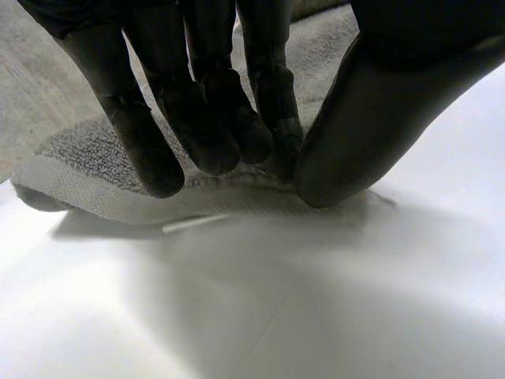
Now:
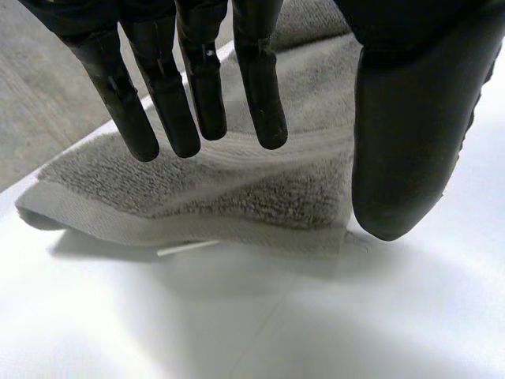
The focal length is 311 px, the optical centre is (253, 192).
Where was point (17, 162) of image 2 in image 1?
[20, 150]
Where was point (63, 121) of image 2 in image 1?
[66, 108]
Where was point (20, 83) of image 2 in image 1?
[21, 68]
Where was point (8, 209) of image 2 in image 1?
[8, 198]
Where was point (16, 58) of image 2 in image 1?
[15, 41]
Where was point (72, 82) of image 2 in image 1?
[73, 67]
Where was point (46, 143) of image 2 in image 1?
[49, 130]
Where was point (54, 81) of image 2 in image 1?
[55, 66]
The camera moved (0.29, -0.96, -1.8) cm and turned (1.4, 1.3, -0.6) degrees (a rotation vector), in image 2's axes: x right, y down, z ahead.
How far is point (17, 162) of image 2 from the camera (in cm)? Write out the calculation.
Match in image 1: (20, 150)
Lens distortion: small
Corrected for the turn = (20, 150) rotated by (-1.4, -1.3, 0.6) degrees = (10, 155)
Shift in x = 10 - 17 = -7 px, too small to triangulate
Estimated depth ≈ 49.2 cm
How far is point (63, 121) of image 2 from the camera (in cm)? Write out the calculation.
Match in image 1: (66, 108)
Lens distortion: small
Corrected for the turn = (66, 108) rotated by (-1.4, -1.3, 0.6) degrees = (58, 113)
Shift in y = 113 - 121 = -8 px, too small to triangulate
Estimated depth ≈ 53.1 cm
